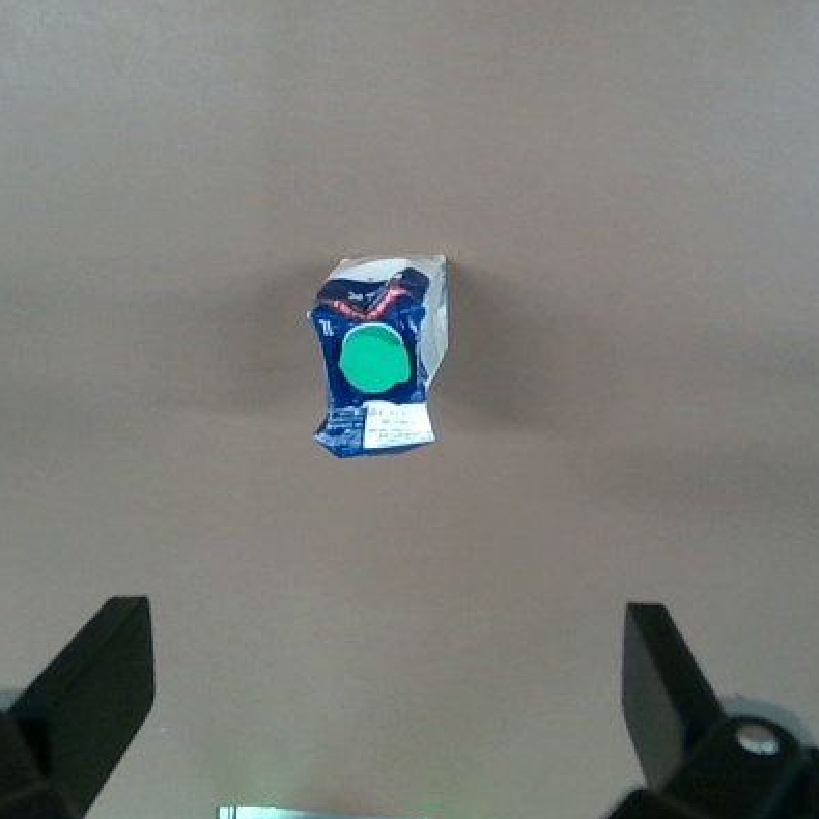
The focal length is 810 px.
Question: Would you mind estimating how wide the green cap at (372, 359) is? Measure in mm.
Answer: 33 millimetres

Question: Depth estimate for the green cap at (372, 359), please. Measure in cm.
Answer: 39 centimetres

